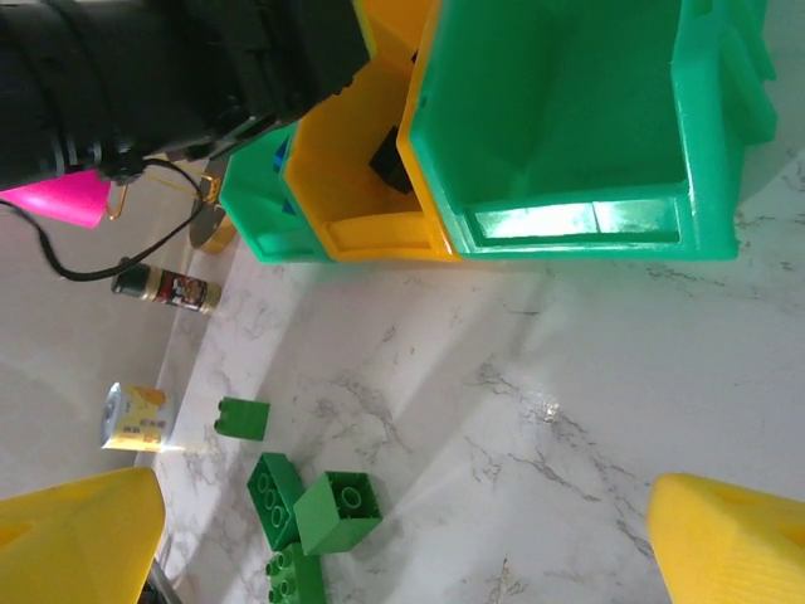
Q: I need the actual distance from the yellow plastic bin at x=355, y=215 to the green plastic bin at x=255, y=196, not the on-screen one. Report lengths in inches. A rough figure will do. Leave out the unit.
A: 5
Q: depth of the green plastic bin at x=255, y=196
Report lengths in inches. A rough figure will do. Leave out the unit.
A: 17
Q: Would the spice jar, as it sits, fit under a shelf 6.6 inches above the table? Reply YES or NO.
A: YES
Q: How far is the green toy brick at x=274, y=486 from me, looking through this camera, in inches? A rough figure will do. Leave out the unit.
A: 14
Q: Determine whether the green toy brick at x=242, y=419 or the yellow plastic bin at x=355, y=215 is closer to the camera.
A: yellow plastic bin
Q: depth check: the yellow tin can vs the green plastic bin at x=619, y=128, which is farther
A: yellow tin can
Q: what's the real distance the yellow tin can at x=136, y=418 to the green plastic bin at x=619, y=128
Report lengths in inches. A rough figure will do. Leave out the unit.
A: 22
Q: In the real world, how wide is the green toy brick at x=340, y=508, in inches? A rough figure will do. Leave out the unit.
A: 2
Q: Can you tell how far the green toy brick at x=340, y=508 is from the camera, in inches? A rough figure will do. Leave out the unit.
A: 11
